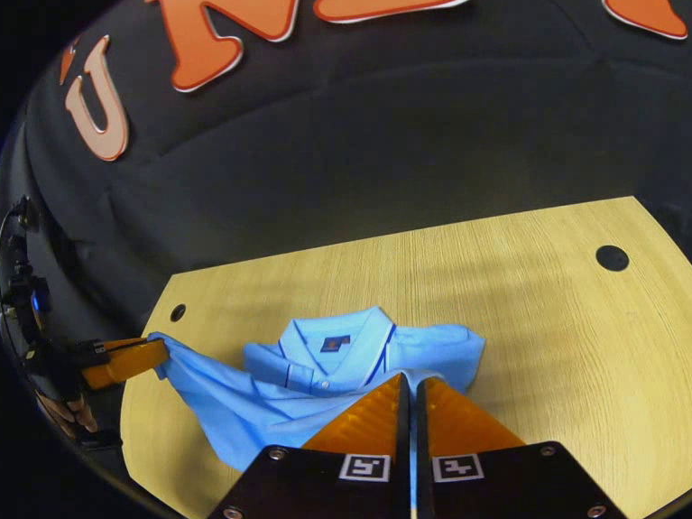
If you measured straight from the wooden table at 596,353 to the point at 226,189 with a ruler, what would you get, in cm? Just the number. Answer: 56.0
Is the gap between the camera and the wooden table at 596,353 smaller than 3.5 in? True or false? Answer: False
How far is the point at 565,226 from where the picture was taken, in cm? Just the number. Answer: 34.8
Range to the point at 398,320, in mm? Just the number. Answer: 360
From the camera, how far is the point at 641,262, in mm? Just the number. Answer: 242
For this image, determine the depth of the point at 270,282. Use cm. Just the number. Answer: 51.9
